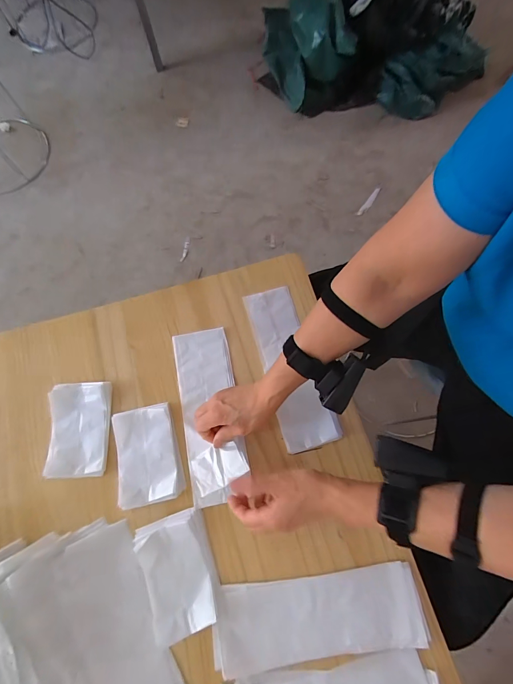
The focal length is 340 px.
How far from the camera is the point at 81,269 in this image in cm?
107.0

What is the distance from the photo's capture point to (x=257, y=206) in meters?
1.112

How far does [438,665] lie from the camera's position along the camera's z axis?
1.335ft

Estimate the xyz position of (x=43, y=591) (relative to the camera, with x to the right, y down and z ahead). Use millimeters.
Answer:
(-253, 295, 403)

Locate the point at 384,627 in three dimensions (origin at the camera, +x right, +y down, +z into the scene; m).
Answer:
(0.158, 0.352, 0.419)

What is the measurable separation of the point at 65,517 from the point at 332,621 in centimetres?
37.5

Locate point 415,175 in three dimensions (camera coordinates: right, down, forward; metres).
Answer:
(0.540, -0.566, 1.136)

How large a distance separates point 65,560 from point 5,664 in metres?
0.100

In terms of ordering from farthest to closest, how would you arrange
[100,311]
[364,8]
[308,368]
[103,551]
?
[364,8] → [100,311] → [103,551] → [308,368]

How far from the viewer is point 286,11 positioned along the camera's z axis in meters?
1.129

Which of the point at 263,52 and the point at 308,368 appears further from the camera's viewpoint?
the point at 263,52

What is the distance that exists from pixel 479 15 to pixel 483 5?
30mm

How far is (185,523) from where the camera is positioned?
44.8 cm

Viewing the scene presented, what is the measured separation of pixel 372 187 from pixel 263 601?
118.7cm

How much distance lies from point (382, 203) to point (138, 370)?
97.4 cm

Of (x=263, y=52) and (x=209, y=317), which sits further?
(x=263, y=52)

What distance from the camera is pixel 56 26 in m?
1.338

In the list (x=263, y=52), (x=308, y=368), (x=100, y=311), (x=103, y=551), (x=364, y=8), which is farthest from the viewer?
(x=263, y=52)

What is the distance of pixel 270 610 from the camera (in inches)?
16.74

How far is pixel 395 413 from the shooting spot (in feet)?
2.974

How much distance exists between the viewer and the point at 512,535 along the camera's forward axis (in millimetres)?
281

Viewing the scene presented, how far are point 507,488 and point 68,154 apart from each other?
1.446 metres

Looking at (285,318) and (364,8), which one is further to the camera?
(364,8)
